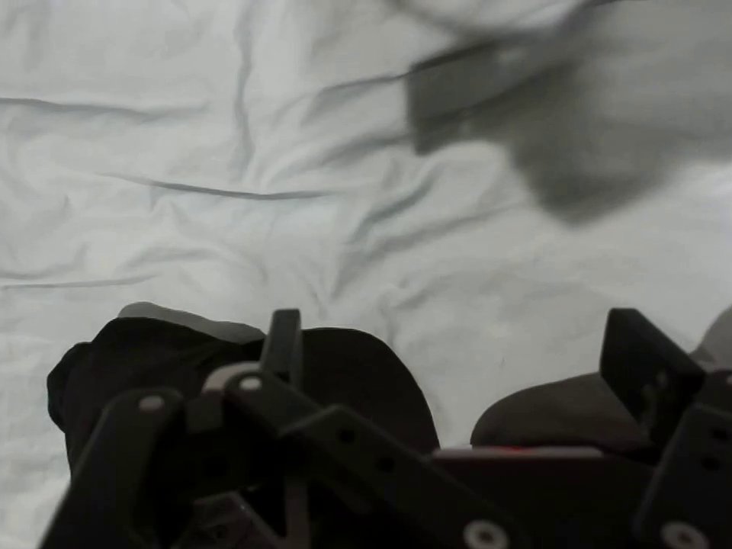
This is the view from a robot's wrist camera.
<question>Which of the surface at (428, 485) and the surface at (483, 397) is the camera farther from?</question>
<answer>surface at (483, 397)</answer>
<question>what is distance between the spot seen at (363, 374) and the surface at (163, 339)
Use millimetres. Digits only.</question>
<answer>151</answer>
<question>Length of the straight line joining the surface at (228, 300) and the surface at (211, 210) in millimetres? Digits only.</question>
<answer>66</answer>
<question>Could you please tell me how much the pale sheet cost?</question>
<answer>I'm sorry, but the photo can't tell me what the sheet cost.</answer>
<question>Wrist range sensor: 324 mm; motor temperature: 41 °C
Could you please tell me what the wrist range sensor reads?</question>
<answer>The wrist range sensor reads 324 mm.</answer>
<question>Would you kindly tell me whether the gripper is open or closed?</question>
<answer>The gripper appears to be open, with its two fingers spread well apart.</answer>
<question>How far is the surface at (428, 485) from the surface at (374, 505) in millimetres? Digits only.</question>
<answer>8</answer>
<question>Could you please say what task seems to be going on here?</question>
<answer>The gripper seems to be positioned over dark items on a pale cloth, perhaps to pick one up, though the exact task isn't clear.</answer>
